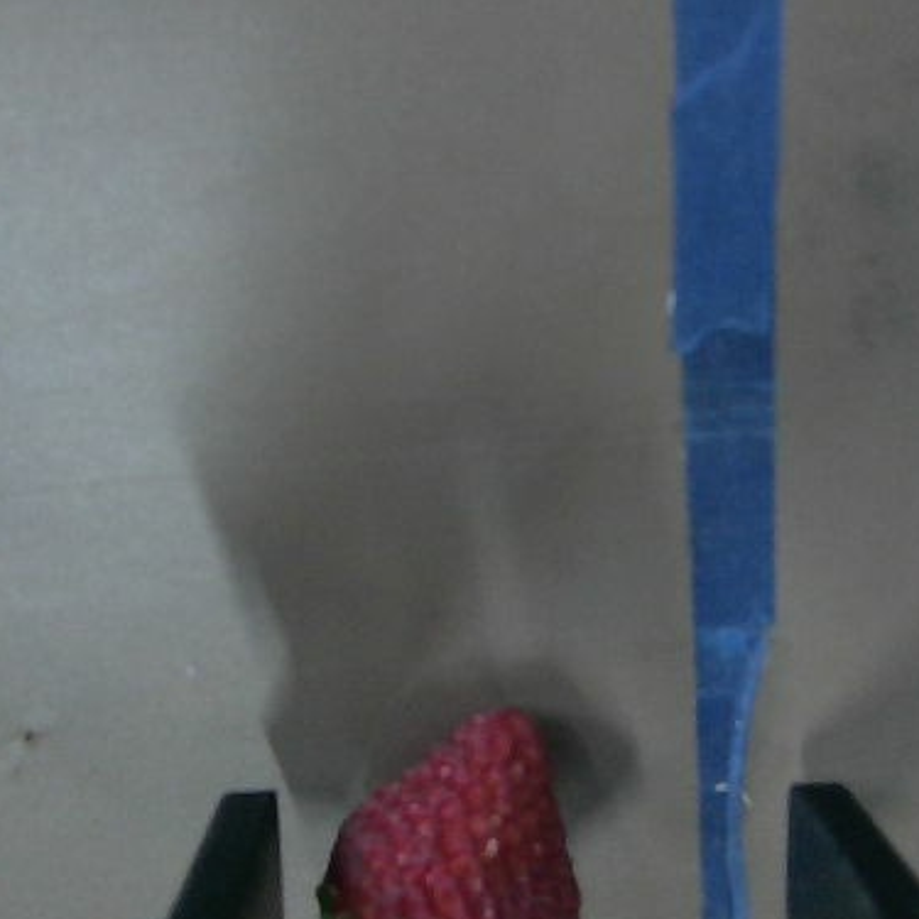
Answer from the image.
* **the strawberry left-right offset from the fingertips:** 0.011 m to the left.
* **sensor-to-strawberry distance:** 0.130 m.
